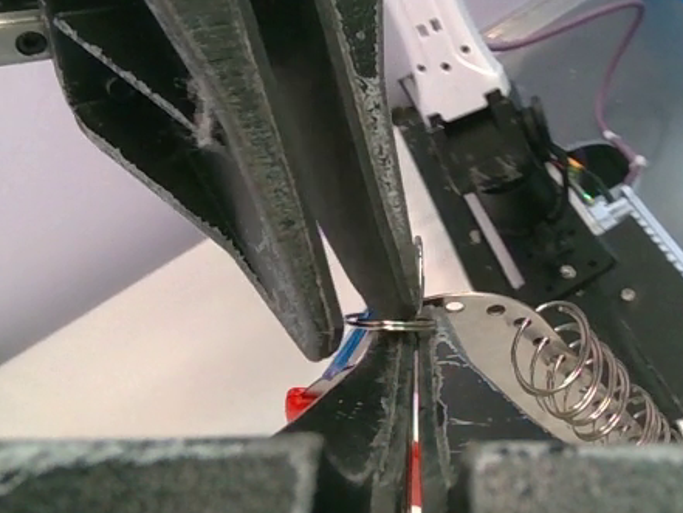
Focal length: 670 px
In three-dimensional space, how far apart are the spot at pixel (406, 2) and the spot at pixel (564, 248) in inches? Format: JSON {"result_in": 9.4}
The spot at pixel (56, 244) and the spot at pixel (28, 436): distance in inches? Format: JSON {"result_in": 9.4}
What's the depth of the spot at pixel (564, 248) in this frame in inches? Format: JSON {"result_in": 21.3}
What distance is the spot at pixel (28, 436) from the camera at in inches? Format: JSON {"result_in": 31.9}
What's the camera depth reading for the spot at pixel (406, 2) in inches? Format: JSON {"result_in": 17.7}
